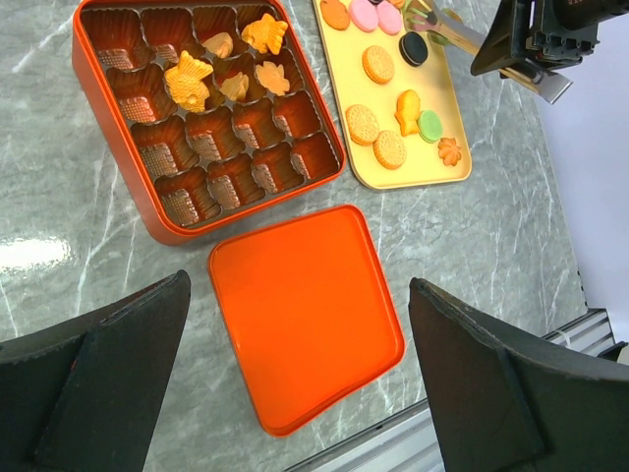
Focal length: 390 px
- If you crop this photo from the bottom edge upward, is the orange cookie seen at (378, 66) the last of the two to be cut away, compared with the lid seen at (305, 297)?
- yes
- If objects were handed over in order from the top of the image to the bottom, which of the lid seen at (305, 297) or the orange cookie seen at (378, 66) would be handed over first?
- the orange cookie
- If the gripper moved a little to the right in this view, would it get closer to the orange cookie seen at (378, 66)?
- yes
